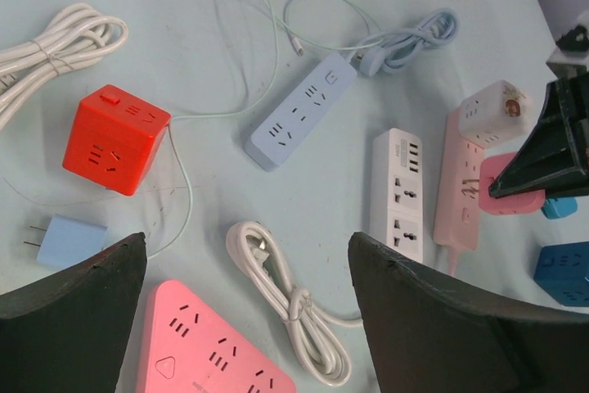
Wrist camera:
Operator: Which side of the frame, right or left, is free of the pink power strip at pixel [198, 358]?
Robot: Right.
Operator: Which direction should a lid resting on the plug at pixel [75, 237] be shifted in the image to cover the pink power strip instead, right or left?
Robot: Right.
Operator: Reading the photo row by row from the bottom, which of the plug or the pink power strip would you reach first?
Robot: The pink power strip.
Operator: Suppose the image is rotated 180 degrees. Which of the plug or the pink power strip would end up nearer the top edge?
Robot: The pink power strip.
